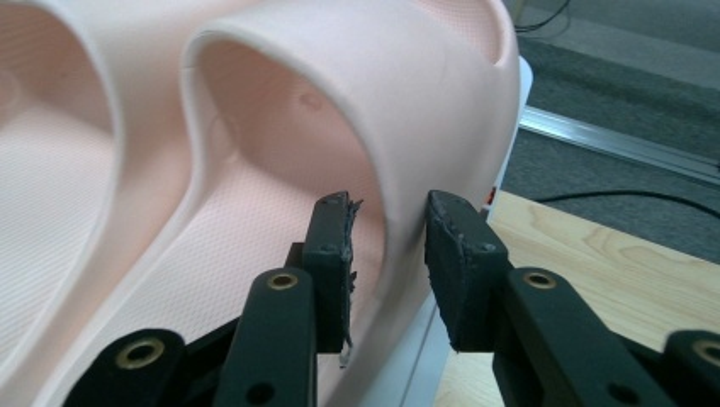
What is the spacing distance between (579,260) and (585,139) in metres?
0.966

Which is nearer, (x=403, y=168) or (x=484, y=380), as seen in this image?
(x=403, y=168)

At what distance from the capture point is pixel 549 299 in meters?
0.063

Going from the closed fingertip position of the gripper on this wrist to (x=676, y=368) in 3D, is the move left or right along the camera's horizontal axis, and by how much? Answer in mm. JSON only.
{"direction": "right", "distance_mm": 40}

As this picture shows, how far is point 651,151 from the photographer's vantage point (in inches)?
42.44

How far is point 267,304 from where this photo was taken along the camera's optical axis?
6.3 centimetres

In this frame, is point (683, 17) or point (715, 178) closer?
point (715, 178)

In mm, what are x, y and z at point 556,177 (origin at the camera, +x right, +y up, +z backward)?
(568, 75, -1060)

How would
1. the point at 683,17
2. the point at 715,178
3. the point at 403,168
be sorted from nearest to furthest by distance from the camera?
the point at 403,168 → the point at 715,178 → the point at 683,17

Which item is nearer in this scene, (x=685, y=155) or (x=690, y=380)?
(x=690, y=380)

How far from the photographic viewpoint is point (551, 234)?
1.070 ft

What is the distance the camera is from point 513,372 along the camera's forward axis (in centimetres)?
6.8

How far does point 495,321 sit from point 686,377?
1.18 inches

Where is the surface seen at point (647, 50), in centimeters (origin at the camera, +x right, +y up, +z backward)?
(97.4, 51.8, -123.7)

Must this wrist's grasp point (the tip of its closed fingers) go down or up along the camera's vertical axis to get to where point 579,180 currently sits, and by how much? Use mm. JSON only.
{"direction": "up", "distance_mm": 71}

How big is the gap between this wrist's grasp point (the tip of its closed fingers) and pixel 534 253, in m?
0.255

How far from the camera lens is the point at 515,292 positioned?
0.066 metres

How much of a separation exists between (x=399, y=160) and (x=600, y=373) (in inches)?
2.57

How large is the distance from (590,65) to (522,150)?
0.439 m

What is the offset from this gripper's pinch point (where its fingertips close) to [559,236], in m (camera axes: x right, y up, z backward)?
(0.168, -0.023, -0.212)

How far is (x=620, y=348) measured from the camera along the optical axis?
5.2 centimetres

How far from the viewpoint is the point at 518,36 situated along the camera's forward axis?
1.316m

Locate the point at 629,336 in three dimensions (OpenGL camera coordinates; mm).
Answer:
(211, -105, -286)

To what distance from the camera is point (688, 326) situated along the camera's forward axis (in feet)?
0.939

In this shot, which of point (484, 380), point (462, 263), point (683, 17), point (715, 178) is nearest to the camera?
point (462, 263)

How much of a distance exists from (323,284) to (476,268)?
31 millimetres

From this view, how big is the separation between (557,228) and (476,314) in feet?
0.964
